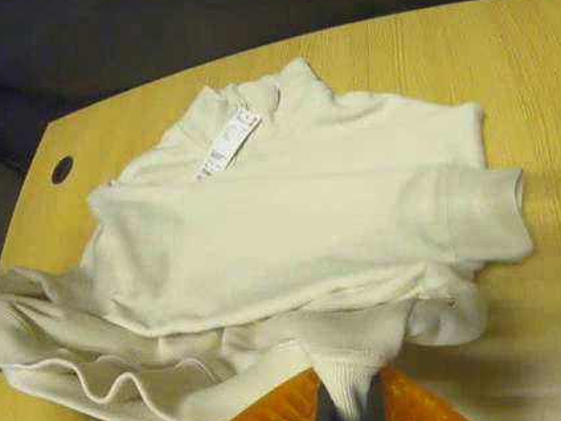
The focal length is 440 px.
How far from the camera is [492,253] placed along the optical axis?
29.6 centimetres

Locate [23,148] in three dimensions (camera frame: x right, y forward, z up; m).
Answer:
(-0.651, 0.907, 0.160)

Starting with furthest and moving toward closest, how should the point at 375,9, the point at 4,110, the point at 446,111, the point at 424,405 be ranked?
the point at 4,110
the point at 375,9
the point at 446,111
the point at 424,405

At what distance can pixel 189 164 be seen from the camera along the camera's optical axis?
1.640ft

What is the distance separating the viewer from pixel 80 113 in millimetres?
762

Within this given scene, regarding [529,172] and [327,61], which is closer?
[529,172]

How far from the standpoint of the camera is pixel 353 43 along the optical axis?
0.491 meters

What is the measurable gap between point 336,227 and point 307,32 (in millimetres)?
336

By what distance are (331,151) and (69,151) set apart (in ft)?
1.737

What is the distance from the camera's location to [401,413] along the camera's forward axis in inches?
4.24

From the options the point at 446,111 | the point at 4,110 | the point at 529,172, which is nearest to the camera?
the point at 529,172

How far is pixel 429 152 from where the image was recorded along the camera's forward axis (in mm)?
369

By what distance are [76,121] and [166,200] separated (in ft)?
1.411

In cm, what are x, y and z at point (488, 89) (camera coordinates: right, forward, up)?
(21.1, 38.1, 14.3)

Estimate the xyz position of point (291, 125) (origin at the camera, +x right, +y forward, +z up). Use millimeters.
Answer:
(11, 464, 107)

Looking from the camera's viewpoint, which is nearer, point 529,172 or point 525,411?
point 525,411

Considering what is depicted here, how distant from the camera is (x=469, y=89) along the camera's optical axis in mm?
392

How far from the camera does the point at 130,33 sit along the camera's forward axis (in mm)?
562

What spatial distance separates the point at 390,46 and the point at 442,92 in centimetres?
10.7

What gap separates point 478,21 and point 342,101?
0.208 meters

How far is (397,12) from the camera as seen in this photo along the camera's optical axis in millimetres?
481

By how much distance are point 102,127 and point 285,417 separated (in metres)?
0.692
